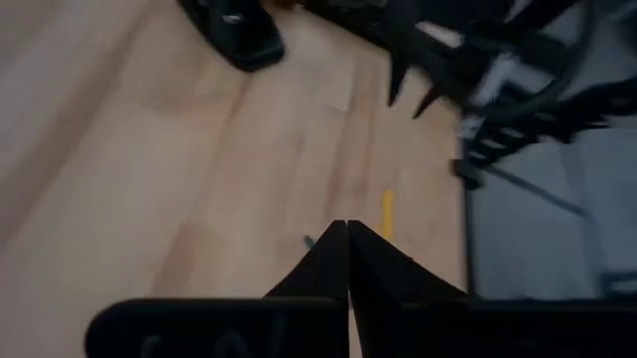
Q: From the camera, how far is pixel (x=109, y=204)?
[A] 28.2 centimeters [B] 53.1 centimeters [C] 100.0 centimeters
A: A
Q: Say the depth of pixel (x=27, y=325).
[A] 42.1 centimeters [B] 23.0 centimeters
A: B
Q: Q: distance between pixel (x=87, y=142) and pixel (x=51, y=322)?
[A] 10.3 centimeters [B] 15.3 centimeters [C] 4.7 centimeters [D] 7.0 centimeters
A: B
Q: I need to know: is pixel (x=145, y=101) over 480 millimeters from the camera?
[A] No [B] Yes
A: A
